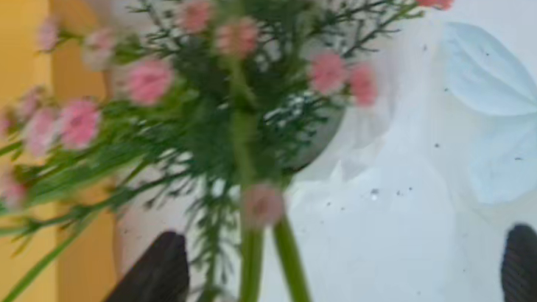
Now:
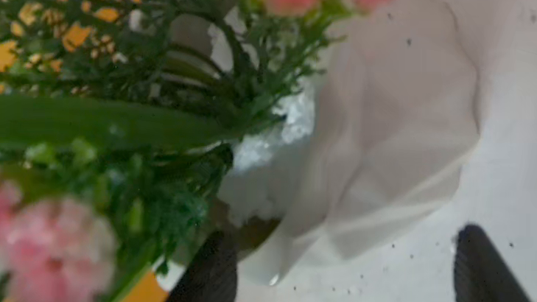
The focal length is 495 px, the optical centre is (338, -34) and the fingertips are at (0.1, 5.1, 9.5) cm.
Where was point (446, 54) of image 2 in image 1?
[377, 69]
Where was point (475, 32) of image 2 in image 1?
[392, 58]
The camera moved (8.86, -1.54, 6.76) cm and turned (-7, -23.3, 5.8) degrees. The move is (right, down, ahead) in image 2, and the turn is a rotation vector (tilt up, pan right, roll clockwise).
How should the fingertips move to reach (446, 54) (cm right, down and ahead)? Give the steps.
Match in image 1: (377, 69)
Lens distortion: small
Corrected for the turn = (377, 69) rotated by (7, 23.3, -5.8) degrees = (605, 0)
Parallax in x = 605 − 446 = 159 px
Pixels from centre = 605 − 338 = 267 px
Depth = (focal length × move right − pixels from centre × move ahead) ÷ parallax = (495 × 8.86 − 267 × 6.76) ÷ 159 = (4385.7 − 1804.92) ÷ 159 = 2580.78 ÷ 159 = 16.2 cm
Right of the camera ≈ 3.5 cm
Down from the camera ≈ 2.7 cm
Offset = (right, down, depth) − fingertips = (3.5, 2.7, 16.2) − (0.1, 5.1, 9.5) = (3.4, -2.4, 6.7) cm
Is that point where the fingertips would close? no
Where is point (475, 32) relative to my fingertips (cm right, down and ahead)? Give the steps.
Match in image 1: (392, 58)
Lens distortion: small
Corrected for the turn = (392, 58) rotated by (7, 23.3, -5.8) degrees = (623, -13)
Parallax in x = 623 − 475 = 148 px
Pixels from centre = 623 − 338 = 285 px
Depth = (focal length × move right − pixels from centre × move ahead) ÷ parallax = (495 × 8.86 − 285 × 6.76) ÷ 148 = (4385.7 − 1926.6) ÷ 148 = 2459.1 ÷ 148 = 16.6 cm
Right of the camera = (x − centre x) × depth ÷ focal length = (475 − 338) × 16.6 ÷ 495 = 4.6 cm
Down from the camera = (y − centre y) × depth ÷ focal length = (32 − (-34)) × 16.6 ÷ 495 = 2.2 cm
Offset = (right, down, depth) − fingertips = (4.6, 2.2, 16.6) − (0.1, 5.1, 9.5) = (4.5, -2.9, 7.1) cm
Is that point where the fingertips would close? no
